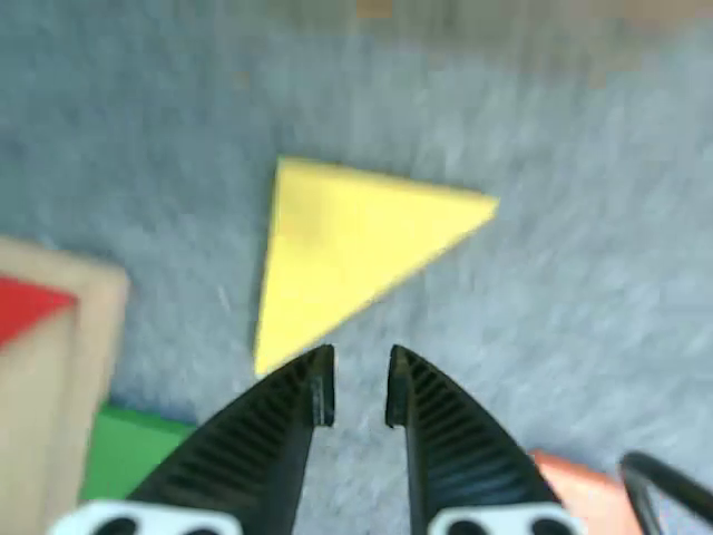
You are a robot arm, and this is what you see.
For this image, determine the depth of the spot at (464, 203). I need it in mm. 166 mm.
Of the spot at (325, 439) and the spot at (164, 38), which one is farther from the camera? The spot at (325, 439) is the farther one.
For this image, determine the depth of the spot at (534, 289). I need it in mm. About 174 mm from the camera.
